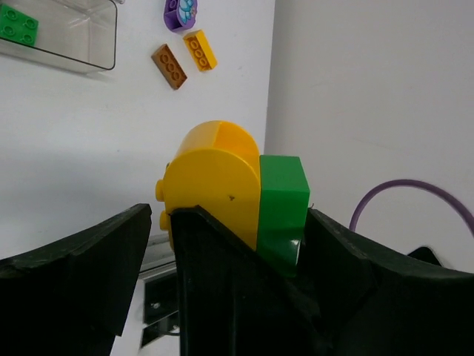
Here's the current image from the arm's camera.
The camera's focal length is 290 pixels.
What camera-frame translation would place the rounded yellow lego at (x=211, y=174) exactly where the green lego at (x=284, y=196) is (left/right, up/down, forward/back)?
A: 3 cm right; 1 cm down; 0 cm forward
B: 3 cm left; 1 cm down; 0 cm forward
A
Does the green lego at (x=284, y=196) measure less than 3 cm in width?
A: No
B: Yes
B
